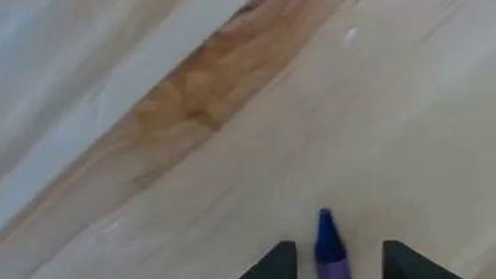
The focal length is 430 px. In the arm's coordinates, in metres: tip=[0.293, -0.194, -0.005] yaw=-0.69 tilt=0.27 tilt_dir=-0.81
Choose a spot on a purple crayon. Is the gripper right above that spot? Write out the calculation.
Purple crayon: pixel (331, 255)
Going straight down, the gripper lands at: (337, 254)
Error right in the picture: about -0.002 m
Error up in the picture: about -0.001 m
Picture right, in the arm's axes = (cos(yaw), sin(yaw)) = (cos(-0.69), sin(-0.69)) = (0.771, -0.637)
Picture up, in the arm's axes = (-sin(yaw), cos(yaw)) = (0.637, 0.771)
Move = error right * picture right + error up * picture up = -0.002 * (0.771, -0.637) + (-0.001) * (0.637, 0.771) = (-0.002, 0.001) m
Target = tip + move = (0.293, -0.194) + (-0.002, 0.001) = (0.291, -0.193) m
Distance to move = sqrt((-0.002)^2 + 0.001^2) = 0.002 m
Lined up (within 0.02 m)? 0.002 < 0.02, so yes
